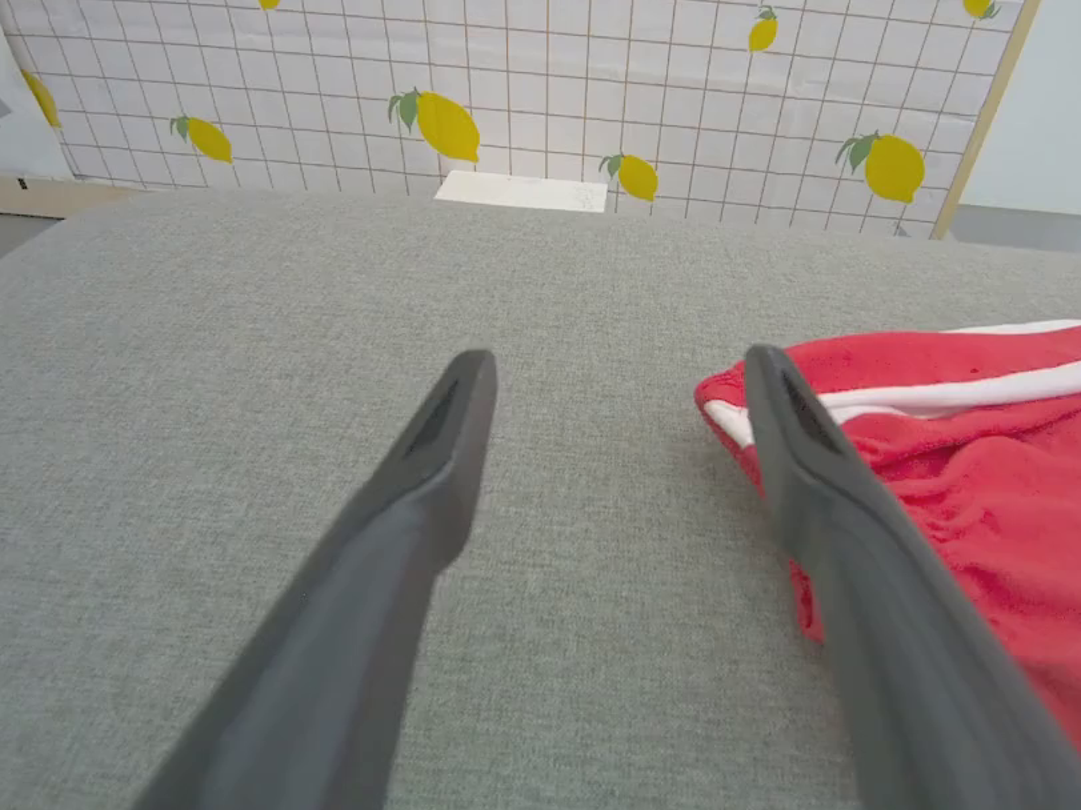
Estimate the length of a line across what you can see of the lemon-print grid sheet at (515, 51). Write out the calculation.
True span: about 126.9 cm
Endpoints: (13, 51), (1020, 51)
Apparent span = 1020 - 13 = 1007 px
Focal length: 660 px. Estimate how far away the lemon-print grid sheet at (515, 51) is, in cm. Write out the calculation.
Distance = focal length * true span / apparent span = 660 * 126.9 / 1007 = 83.2 cm
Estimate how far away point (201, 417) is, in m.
0.240
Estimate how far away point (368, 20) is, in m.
0.789
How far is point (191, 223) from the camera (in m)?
0.370
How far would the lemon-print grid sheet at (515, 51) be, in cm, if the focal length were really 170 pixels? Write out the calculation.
Distance = focal length * true span / apparent span = 170 * 126.9 / 1007 = 21.4 cm
